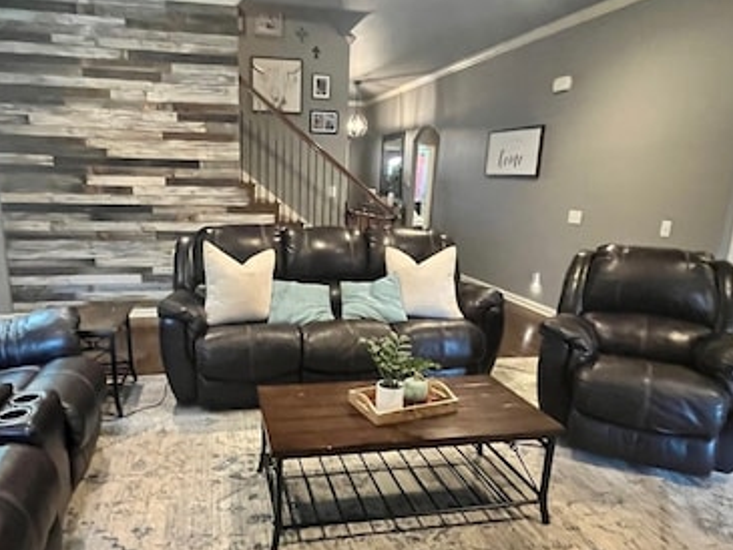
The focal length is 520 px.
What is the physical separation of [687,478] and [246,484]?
2.08 meters

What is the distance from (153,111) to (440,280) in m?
3.08

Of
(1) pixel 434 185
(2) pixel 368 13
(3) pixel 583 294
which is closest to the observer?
(3) pixel 583 294

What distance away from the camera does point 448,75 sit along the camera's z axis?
754 cm

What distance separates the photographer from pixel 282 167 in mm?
5566

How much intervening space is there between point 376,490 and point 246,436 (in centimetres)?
78

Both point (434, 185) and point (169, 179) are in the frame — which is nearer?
point (169, 179)

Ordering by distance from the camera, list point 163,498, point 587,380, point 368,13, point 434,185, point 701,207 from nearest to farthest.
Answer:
point 163,498
point 587,380
point 701,207
point 368,13
point 434,185

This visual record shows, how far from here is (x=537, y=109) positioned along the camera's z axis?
577 cm

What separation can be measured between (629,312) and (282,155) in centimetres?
372

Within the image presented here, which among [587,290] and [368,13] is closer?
[587,290]

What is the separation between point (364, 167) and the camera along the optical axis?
11.2 m

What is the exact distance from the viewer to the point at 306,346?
2.91 meters

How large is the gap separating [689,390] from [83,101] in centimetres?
484

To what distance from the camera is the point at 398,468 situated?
2.50 meters

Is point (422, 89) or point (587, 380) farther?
point (422, 89)

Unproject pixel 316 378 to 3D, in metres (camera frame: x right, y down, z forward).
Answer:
(-0.31, 0.60, 2.96)

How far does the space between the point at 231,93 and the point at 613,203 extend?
353 cm

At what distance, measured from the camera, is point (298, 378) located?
2930 millimetres

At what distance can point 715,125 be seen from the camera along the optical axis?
404 cm

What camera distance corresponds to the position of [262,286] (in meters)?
3.07

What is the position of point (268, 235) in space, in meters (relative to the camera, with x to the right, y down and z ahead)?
(-0.68, -0.25, 3.43)

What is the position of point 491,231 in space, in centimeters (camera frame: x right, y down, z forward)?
(145, -50, 661)
